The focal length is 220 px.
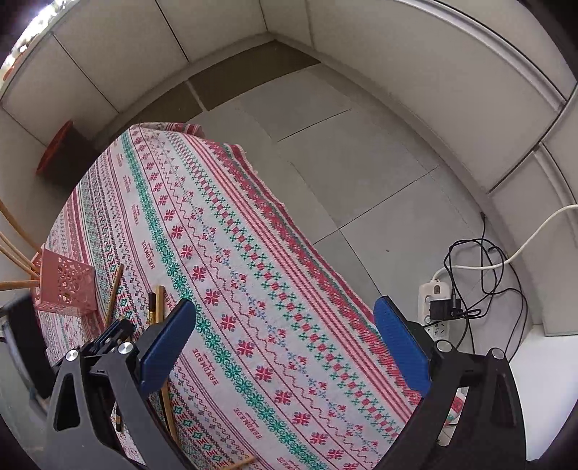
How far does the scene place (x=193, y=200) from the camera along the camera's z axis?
238 mm

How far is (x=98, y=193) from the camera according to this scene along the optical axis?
11.01 inches

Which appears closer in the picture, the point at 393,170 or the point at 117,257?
the point at 117,257

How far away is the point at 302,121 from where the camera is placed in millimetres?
581

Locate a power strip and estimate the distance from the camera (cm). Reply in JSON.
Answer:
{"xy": [426, 291], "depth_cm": 37.6}

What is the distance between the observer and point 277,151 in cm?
56.0

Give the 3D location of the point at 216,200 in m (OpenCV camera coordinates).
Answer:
(-0.074, -0.042, 0.231)

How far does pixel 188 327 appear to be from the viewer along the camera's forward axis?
96 millimetres

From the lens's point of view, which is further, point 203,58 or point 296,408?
point 203,58

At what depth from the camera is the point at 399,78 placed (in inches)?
15.42

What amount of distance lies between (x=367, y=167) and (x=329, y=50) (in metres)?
0.458

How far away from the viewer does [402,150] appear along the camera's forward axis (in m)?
0.503

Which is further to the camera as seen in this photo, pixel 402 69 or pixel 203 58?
pixel 203 58

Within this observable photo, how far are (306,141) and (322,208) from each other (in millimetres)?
204

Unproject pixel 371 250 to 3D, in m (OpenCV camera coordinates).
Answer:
(0.182, 0.024, 0.446)

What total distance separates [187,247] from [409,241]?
434 mm

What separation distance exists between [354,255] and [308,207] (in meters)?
0.148

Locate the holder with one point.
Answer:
(67, 286)

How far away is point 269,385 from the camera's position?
16.7 centimetres
